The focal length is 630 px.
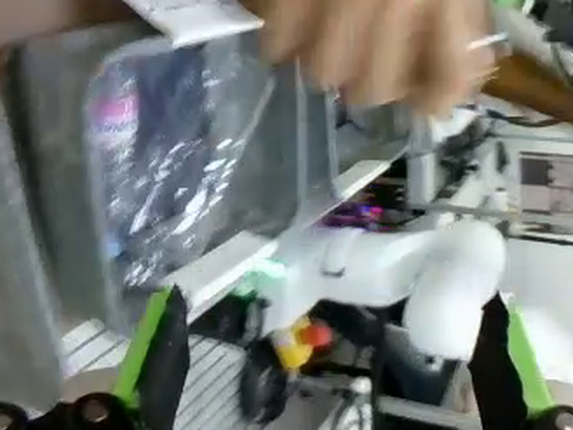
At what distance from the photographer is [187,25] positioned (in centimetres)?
45.1

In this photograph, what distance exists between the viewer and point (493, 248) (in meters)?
0.893

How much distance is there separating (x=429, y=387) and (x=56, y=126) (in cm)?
232.0

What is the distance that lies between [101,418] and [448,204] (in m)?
2.114

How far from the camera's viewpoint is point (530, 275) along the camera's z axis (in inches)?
133.85

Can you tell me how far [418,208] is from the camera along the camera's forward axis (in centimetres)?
205.4

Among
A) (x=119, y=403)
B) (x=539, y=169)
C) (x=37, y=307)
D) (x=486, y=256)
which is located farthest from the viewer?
(x=539, y=169)

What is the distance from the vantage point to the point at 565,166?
101.35 inches

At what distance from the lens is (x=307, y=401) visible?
1.228 m

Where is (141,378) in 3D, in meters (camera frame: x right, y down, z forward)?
(-0.028, 0.032, 0.120)

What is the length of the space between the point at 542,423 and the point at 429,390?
2.518 m

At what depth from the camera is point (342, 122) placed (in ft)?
3.061

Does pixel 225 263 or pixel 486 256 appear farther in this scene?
pixel 486 256

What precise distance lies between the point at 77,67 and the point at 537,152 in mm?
2564

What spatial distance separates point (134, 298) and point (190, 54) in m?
0.235

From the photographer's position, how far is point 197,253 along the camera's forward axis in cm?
59.4

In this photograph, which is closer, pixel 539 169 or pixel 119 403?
pixel 119 403

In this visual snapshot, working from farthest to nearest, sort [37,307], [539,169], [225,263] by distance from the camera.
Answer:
[539,169] → [225,263] → [37,307]

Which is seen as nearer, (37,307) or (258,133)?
(37,307)

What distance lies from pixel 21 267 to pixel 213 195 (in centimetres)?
32.7

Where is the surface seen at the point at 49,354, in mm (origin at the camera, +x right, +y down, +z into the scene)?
(-145, 87, 364)

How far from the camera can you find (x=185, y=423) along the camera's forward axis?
3.066 feet

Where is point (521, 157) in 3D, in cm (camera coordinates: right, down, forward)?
(104.2, -24.4, 266.0)
